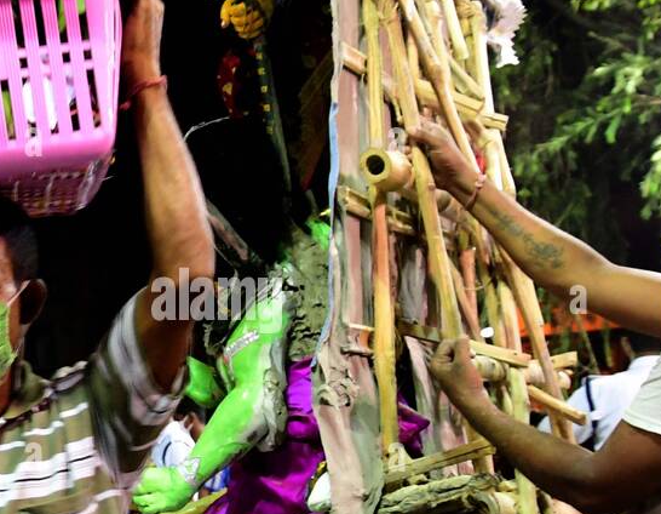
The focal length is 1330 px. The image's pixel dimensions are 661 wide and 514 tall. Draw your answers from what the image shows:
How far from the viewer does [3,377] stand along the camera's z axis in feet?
6.45

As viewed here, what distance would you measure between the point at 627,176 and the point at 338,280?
145 inches

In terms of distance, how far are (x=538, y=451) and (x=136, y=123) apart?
1.06m

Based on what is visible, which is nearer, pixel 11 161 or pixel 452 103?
pixel 11 161

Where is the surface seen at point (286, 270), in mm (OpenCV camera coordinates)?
(-116, 37, 3481)

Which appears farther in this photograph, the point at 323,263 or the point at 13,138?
the point at 323,263

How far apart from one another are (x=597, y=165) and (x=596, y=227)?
304 mm

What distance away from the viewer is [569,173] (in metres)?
6.50

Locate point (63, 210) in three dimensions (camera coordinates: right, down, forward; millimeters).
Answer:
(-435, -77, 2156)

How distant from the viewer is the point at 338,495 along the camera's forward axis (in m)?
2.79

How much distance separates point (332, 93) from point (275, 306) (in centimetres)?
58

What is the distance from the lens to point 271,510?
334cm

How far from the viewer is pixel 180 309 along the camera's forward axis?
188cm

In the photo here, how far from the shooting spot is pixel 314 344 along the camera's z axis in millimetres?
3347

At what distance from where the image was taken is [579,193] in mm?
6521

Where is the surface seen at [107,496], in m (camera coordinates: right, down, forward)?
(-0.33, 0.35, 1.93)

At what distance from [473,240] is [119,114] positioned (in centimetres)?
144

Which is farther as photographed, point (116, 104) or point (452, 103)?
point (452, 103)

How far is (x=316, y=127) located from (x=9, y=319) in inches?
75.6

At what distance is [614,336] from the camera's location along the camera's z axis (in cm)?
605

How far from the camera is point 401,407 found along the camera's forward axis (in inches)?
130
